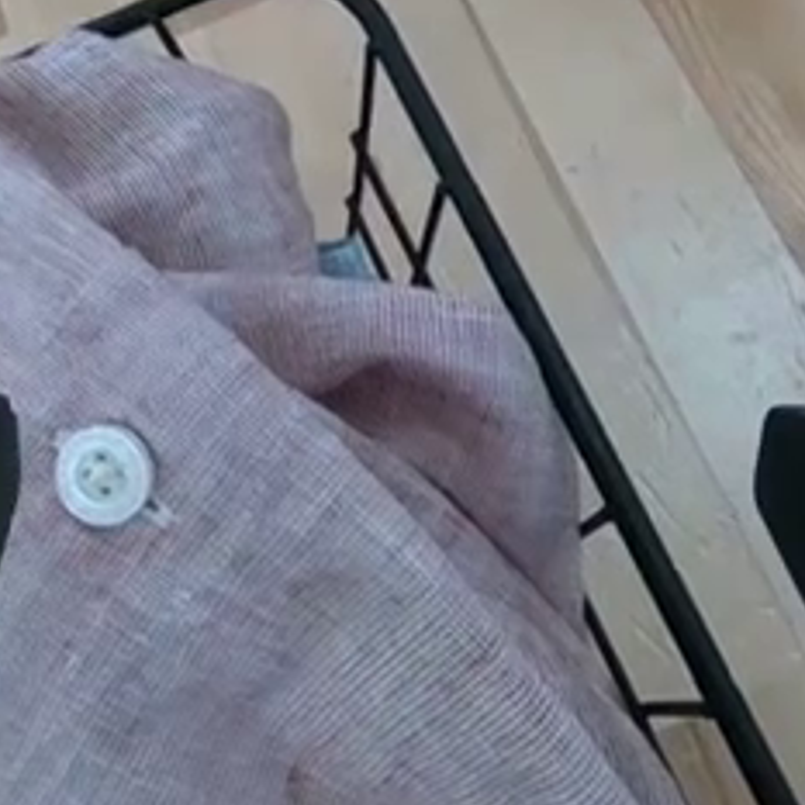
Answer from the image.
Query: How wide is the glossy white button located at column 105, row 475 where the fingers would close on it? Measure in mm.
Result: I'd say 13 mm.
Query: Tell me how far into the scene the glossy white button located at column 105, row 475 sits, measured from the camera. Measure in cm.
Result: It's roughly 14.7 cm from the lens.
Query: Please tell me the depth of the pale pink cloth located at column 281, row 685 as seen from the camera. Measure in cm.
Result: The camera is 14.8 cm from the pale pink cloth located at column 281, row 685.
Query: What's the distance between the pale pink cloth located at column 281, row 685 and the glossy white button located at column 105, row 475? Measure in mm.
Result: It comes to 36 mm.
